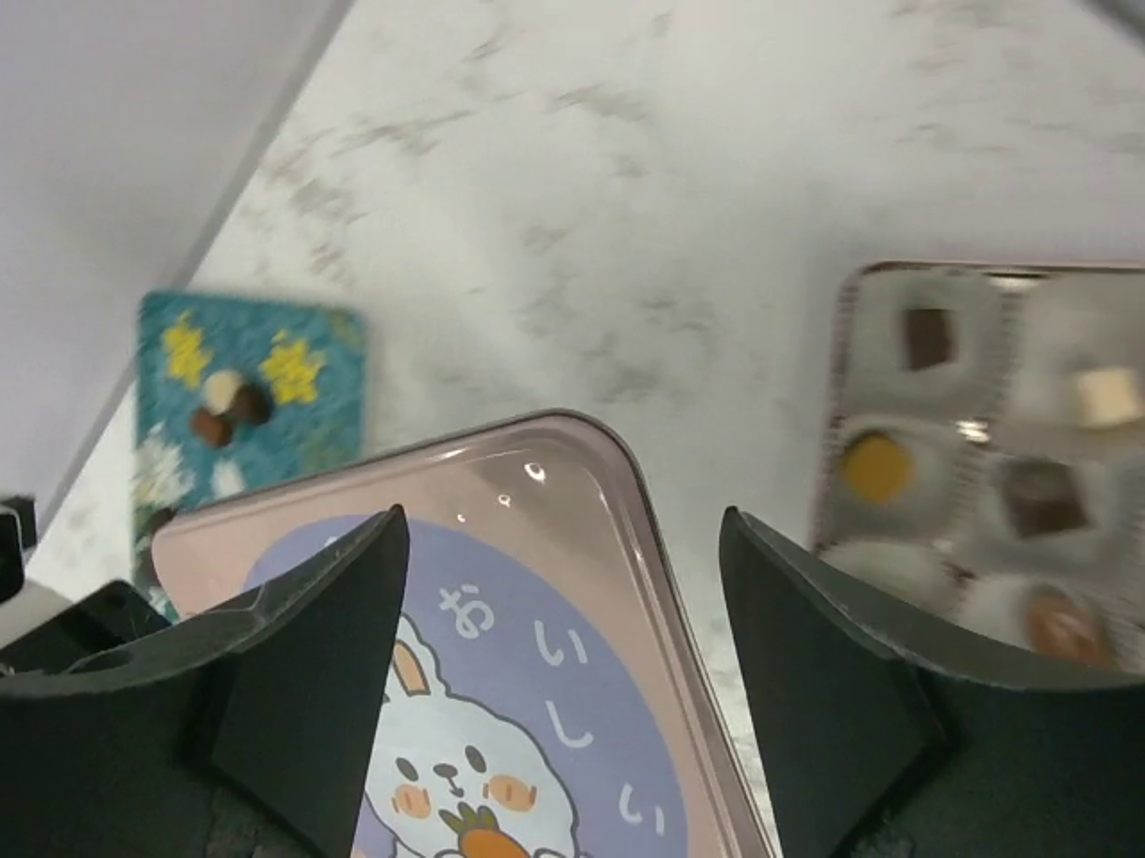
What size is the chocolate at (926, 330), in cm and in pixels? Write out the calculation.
Actual size: about 2.4 cm
Edge pixels: (923, 308), (931, 364)
Size in pixels = sqrt((931 - 923)^2 + (364 - 308)^2) = 57 px
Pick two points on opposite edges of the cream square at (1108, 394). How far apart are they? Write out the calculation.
Actual size: about 2.1 cm
Edge pixels: (1104, 369), (1115, 426)
Size in pixels = sqrt((1115 - 1104)^2 + (426 - 369)^2) = 58 px
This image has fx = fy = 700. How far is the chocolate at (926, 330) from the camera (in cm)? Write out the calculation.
Distance = focal length * actual size / size in pixels = 700 * 2.4 / 57 = 29.5 cm
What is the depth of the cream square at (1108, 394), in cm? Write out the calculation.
Distance = focal length * actual size / size in pixels = 700 * 2.1 / 58 = 25.3 cm
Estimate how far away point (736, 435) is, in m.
0.365
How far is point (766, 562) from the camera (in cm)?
11.5
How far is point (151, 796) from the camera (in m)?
0.060
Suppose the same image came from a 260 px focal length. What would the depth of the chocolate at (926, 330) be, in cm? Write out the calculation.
Distance = focal length * actual size / size in pixels = 260 * 2.4 / 57 = 10.9 cm
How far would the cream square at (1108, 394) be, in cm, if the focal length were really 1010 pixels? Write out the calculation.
Distance = focal length * actual size / size in pixels = 1010 * 2.1 / 58 = 36.6 cm
